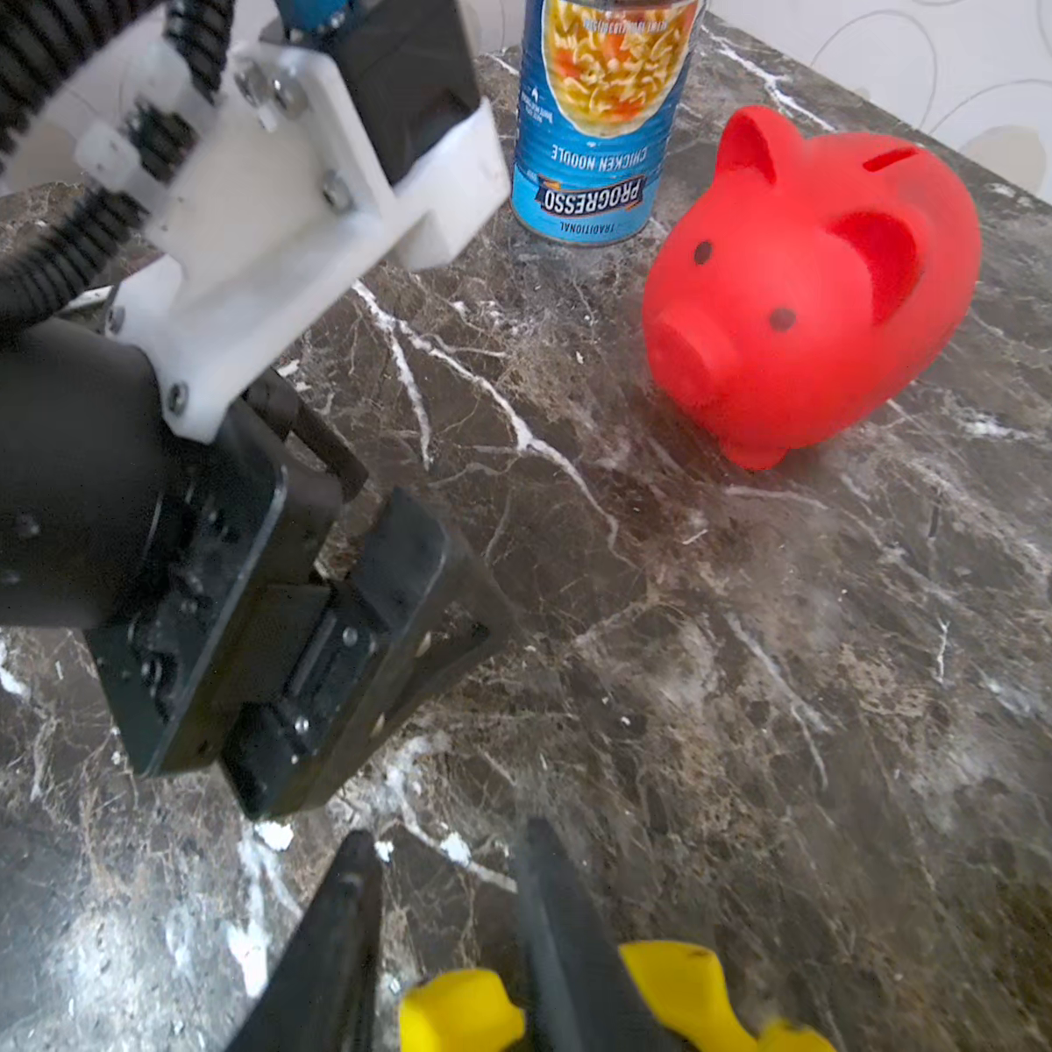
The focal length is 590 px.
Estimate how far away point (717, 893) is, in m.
0.182
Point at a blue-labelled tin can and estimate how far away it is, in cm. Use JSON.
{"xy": [603, 67], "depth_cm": 26.7}
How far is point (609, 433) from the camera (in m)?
0.272
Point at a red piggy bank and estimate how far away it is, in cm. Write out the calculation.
Position in the image: (813, 272)
Opposite edges: (677, 225), (931, 361)
Apparent span = sqrt((931 - 677)^2 + (361 - 225)^2) = 288 px
Real span ≈ 9.9 cm
Depth = focal length * real span / apparent span = 590 * 9.9 / 288 = 20.3 cm
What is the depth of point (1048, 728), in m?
0.205
